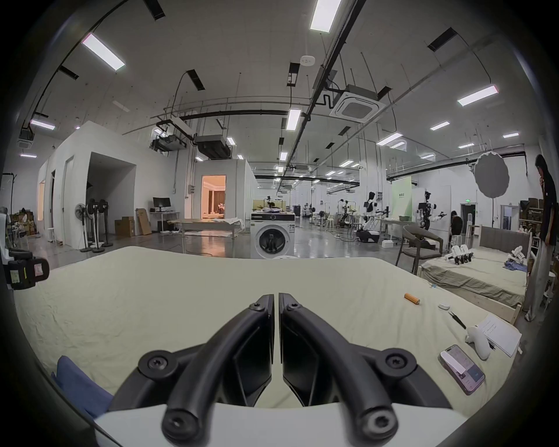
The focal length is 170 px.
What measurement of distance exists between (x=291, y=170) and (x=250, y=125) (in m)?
3.221

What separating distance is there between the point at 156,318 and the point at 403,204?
6.031 metres

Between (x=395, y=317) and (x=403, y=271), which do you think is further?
(x=403, y=271)

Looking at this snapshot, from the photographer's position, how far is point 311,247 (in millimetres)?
4085

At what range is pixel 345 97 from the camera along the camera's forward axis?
2618mm

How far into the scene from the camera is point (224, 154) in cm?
634.8

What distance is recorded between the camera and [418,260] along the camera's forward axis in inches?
59.05

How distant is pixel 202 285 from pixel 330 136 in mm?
9611

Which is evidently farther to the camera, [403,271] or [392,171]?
[392,171]

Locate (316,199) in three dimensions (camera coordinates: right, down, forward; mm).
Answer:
(1882, -1239, 8203)

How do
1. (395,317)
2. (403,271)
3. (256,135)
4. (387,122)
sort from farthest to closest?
(256,135) > (387,122) > (403,271) > (395,317)

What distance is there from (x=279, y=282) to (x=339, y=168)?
8.883 metres

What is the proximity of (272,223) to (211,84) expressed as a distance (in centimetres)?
575.7

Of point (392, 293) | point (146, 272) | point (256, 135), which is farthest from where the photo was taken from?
point (256, 135)

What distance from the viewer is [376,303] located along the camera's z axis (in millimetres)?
493

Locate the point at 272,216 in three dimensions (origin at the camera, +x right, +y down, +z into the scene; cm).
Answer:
(-9.0, -9.8, 215.8)

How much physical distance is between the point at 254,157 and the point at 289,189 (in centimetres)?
292.0

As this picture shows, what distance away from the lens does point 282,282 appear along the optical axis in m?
0.713

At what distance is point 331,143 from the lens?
28.131ft

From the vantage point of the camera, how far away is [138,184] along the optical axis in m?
4.098

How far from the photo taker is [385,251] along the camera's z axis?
3.549 metres

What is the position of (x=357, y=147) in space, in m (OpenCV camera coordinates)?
(4.074, -4.021, 7.497)

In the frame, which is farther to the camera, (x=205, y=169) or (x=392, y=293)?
(x=205, y=169)
